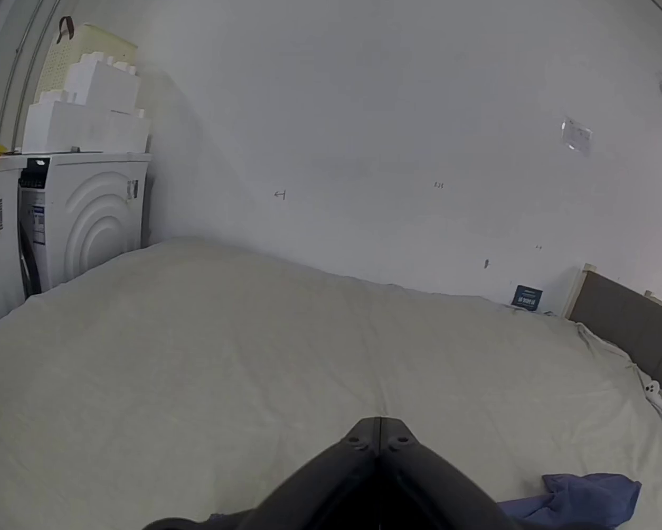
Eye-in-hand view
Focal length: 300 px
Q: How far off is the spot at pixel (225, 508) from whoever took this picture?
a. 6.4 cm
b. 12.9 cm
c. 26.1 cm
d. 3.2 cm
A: c
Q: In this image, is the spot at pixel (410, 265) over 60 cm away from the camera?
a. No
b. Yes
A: b
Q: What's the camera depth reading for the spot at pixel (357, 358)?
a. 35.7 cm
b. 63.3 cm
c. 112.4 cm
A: b
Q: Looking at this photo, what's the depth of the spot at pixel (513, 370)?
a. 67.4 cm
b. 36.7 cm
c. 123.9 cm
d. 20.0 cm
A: a
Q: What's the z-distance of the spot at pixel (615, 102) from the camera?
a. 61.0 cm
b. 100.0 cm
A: b
